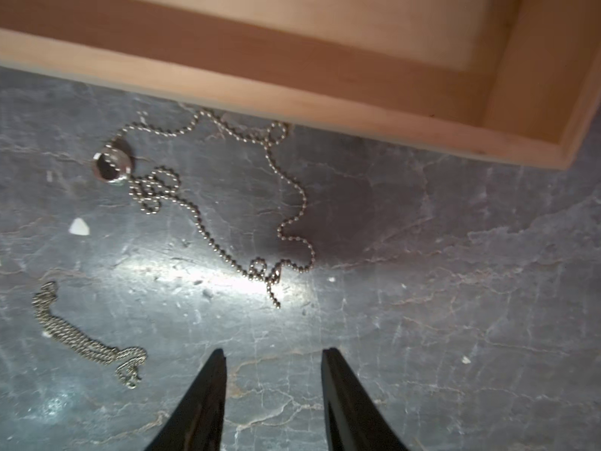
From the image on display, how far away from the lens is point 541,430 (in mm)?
184

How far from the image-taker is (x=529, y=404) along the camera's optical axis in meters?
0.176

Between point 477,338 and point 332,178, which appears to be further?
point 477,338

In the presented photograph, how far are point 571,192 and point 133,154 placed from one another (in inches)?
8.11

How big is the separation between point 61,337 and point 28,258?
0.144 feet

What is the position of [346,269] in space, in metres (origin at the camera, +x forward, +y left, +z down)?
(0.134, -0.023, 0.021)

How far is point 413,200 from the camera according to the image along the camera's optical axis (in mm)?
127

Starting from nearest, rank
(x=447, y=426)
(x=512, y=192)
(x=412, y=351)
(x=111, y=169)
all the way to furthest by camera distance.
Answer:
(x=111, y=169), (x=512, y=192), (x=412, y=351), (x=447, y=426)

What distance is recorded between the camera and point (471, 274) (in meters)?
0.143

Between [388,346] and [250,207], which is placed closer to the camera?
[250,207]

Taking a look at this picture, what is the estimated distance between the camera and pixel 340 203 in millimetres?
123

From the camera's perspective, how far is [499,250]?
14.1 centimetres

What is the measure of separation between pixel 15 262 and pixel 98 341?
0.180 ft

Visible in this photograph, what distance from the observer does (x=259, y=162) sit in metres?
0.113

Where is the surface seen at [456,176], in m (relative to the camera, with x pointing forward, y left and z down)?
(0.127, -0.072, -0.022)

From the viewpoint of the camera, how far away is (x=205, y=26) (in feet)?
0.305

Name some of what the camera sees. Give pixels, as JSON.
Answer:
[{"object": "ball-chain necklace", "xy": [152, 187]}]

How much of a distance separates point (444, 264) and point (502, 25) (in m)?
0.098
